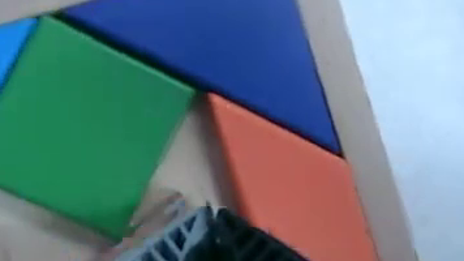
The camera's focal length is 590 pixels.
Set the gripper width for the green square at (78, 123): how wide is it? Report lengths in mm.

35 millimetres

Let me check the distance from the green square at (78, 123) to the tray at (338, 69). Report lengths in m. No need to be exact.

0.06 metres or so.

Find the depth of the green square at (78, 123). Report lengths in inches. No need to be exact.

Depth: 5 inches.

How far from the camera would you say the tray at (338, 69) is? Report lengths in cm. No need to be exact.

That's 13 centimetres.

